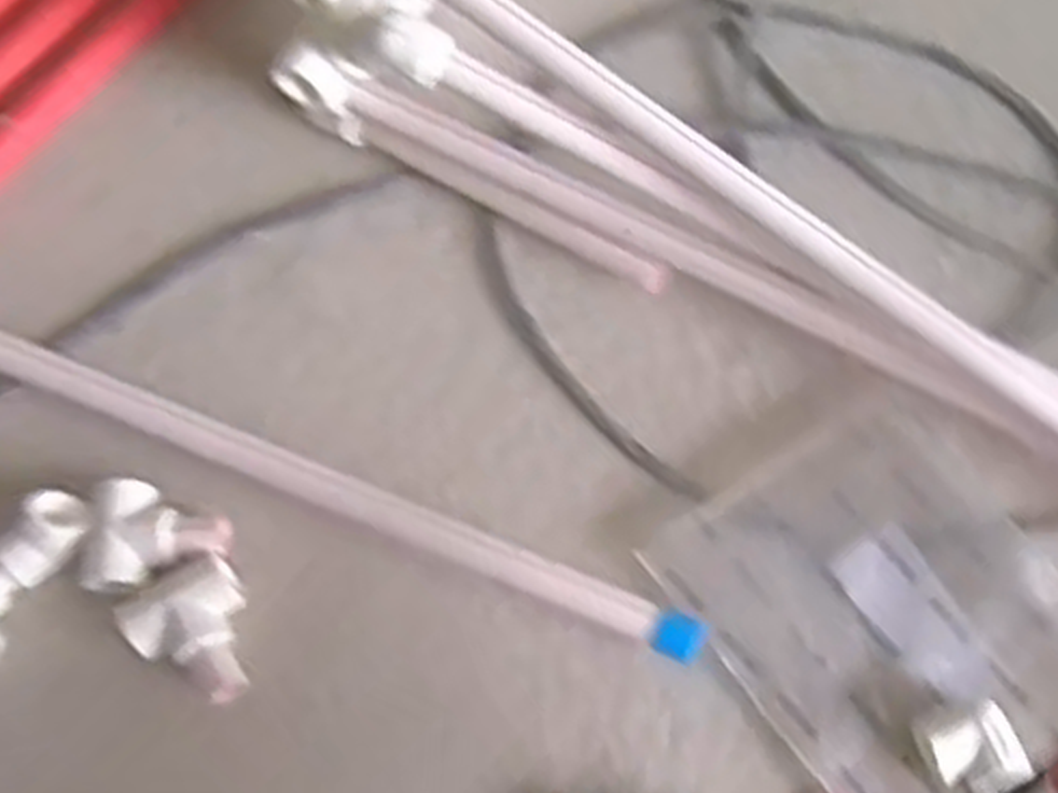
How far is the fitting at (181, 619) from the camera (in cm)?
61.9
